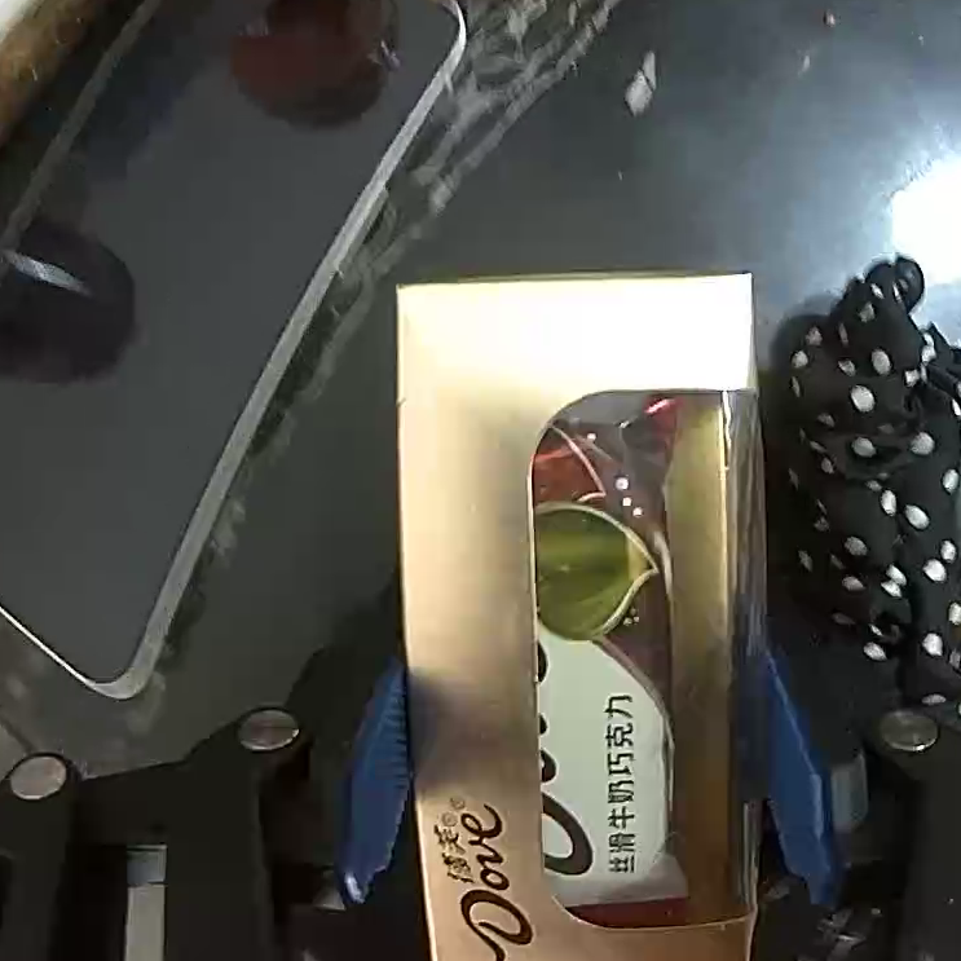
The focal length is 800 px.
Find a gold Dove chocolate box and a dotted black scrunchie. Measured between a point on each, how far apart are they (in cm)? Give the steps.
Gold Dove chocolate box: pixel (578, 422), depth ~ 9.1 cm
Dotted black scrunchie: pixel (880, 399), depth ~ 11.1 cm
Offset in the image plane ~ 4.4 cm
Depth offset = 11.1 - 9.1 = 2.0 cm
Distance = sqrt(offset in the image plane**2 + depth offset**2) = sqrt(4.4**2 + 2.0**2) = 4.8 cm
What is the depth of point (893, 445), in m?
0.109
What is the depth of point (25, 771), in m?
0.061
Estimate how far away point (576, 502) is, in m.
0.090
